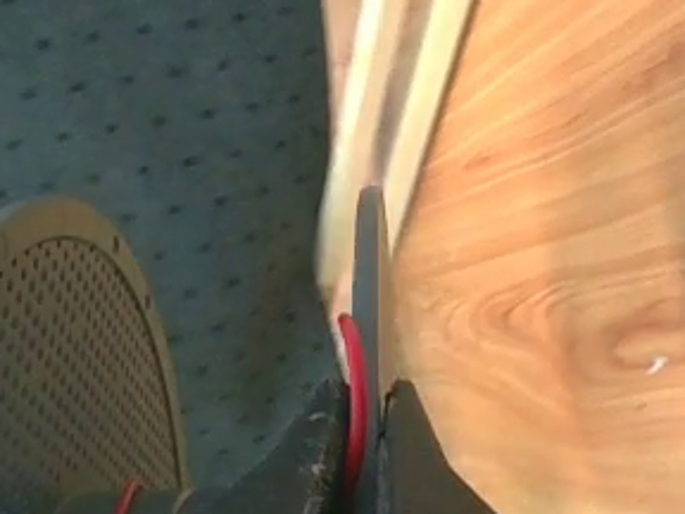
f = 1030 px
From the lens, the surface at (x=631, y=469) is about 13.8 in away.
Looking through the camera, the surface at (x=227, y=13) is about 18.1 in away.
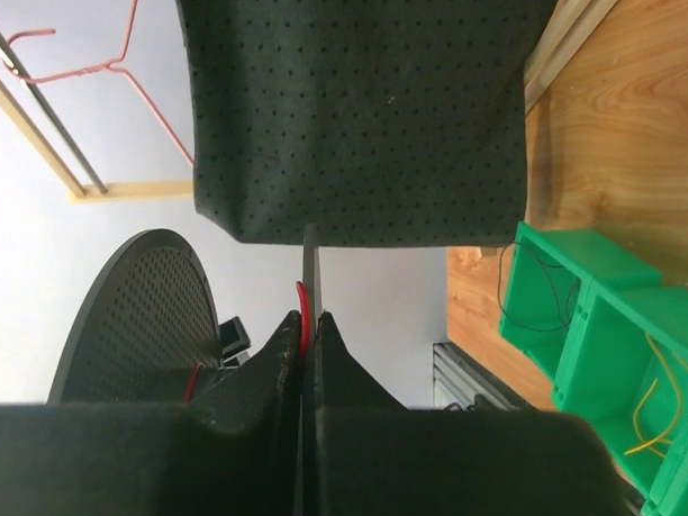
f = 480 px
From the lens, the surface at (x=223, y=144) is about 19.1 in away.
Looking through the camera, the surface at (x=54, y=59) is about 31.7 in away.
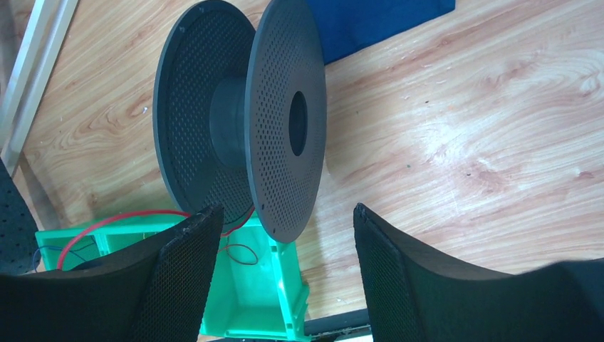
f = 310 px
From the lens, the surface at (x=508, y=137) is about 12.0 in away.
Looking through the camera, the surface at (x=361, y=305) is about 15.1 in away.
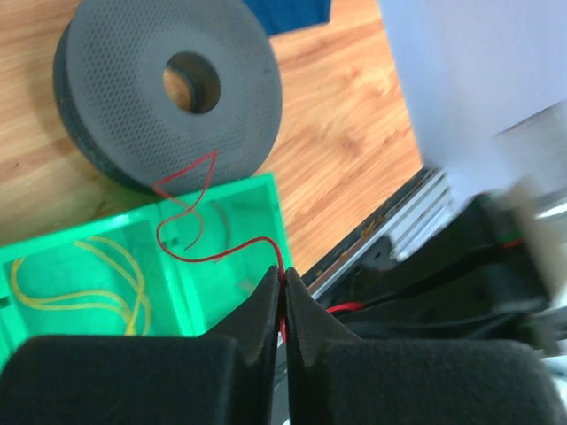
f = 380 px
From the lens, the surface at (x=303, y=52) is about 19.7 in away.
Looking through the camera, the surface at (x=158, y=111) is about 12.5 in away.
